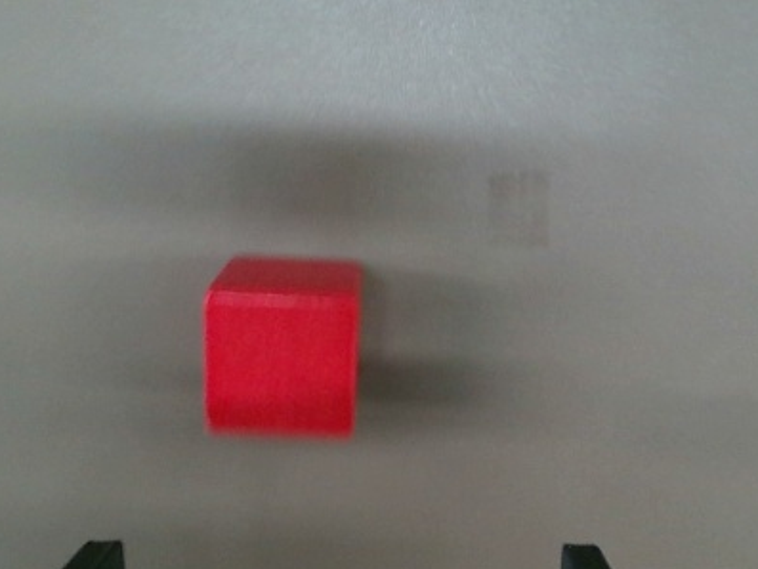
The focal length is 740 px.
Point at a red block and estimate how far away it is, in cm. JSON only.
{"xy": [281, 346], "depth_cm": 24.3}
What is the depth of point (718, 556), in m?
0.32
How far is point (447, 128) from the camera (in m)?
0.27
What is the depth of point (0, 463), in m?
0.30
